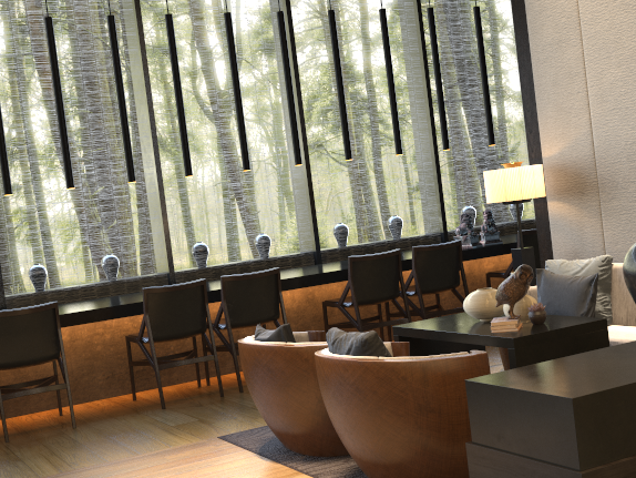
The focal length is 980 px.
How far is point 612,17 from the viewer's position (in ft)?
19.2

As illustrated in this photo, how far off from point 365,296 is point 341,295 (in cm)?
18

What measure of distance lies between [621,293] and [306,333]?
1821 millimetres

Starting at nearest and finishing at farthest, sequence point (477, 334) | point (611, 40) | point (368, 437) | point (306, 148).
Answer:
point (368, 437) → point (477, 334) → point (611, 40) → point (306, 148)

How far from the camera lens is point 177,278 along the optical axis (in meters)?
8.85

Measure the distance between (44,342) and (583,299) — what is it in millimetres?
3369

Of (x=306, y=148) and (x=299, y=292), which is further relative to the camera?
(x=306, y=148)

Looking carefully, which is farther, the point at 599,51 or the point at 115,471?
the point at 599,51

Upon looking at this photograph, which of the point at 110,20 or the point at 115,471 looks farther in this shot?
the point at 110,20

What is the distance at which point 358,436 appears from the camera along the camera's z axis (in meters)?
4.08

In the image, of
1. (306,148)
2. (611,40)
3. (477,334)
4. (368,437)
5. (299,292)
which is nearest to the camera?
(368,437)

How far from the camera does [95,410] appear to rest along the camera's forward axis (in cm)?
680

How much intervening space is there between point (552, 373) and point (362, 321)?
4247 millimetres

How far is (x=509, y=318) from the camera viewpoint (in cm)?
478

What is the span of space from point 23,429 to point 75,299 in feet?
6.96

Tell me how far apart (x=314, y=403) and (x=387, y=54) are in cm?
452

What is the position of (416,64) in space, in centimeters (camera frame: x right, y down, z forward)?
(101, -180, 1022)

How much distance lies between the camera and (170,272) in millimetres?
8762

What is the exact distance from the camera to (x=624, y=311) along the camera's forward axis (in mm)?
5599

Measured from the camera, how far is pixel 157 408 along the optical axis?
6.61 meters

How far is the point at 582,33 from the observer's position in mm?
6070

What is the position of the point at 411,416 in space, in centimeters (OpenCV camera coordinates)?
(37, 71, 393)

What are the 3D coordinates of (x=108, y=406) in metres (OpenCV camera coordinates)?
(-1.49, 1.19, 6.92)
